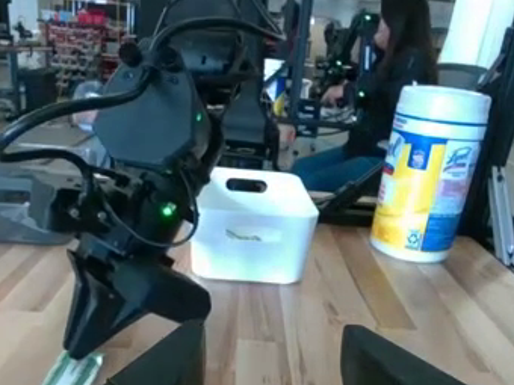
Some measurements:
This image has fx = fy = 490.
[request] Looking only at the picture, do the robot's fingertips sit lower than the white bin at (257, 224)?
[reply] yes
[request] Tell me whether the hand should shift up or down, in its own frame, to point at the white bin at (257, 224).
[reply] down
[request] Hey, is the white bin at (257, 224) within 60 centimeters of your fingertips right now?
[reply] yes
